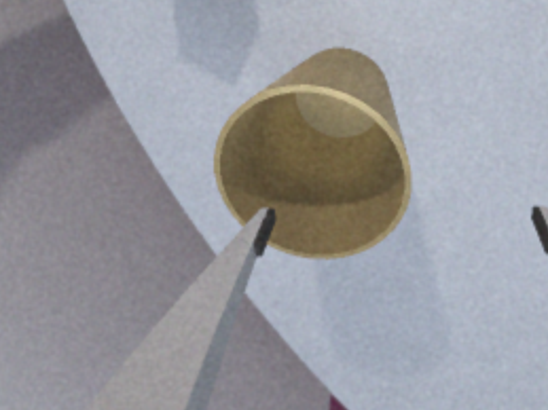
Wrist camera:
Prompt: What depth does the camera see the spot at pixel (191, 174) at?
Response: About 35.5 cm from the camera.

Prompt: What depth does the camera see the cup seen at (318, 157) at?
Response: About 28.5 cm from the camera.

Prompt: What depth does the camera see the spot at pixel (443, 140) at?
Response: About 28.8 cm from the camera.

